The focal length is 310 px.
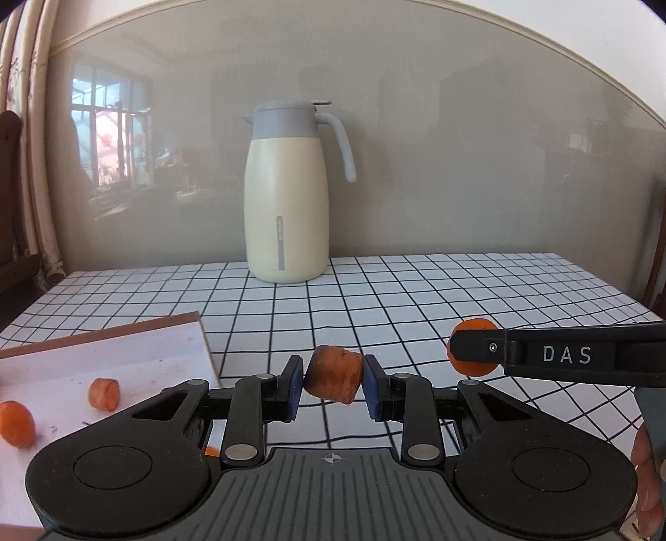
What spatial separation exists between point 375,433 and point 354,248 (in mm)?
427

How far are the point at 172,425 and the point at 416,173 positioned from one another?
589 millimetres

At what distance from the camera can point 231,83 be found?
1.489 ft

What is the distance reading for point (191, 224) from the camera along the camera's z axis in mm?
546

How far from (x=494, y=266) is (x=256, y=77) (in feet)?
1.869

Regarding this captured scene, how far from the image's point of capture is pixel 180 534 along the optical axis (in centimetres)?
3.5

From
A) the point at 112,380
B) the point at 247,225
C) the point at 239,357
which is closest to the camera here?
the point at 112,380

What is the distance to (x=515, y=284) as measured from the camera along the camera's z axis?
0.470 m

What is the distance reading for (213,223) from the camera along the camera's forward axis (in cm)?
55.2

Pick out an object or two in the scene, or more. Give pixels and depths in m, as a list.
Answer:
- stubby orange carrot chunk (333, 379): 0.133 m
- counter (416, 300): 0.419 m

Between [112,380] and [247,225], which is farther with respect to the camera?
[247,225]

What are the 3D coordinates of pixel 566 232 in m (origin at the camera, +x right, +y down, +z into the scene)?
(0.617, -0.144, 0.644)

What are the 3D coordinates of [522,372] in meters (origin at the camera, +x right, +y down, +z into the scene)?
(0.077, 0.034, 0.106)

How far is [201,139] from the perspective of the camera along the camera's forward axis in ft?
1.601

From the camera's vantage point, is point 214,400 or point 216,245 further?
point 216,245

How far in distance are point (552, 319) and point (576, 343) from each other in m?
0.359

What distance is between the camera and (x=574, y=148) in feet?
1.823

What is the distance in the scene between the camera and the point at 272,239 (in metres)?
0.432
